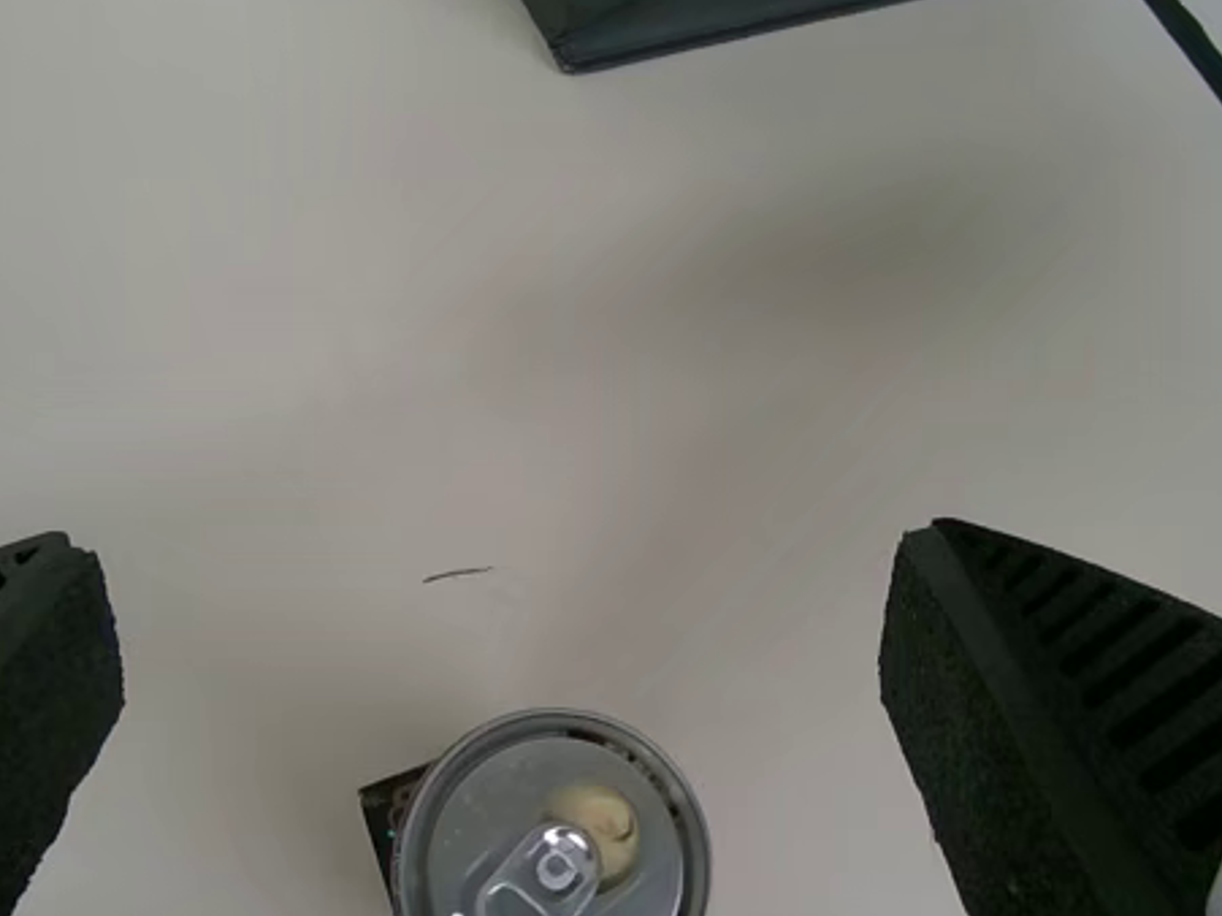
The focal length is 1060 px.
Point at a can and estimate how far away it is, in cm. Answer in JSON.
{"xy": [513, 781], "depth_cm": 18.7}
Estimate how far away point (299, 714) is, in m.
0.330
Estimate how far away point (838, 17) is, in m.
0.467
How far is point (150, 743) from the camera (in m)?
0.322
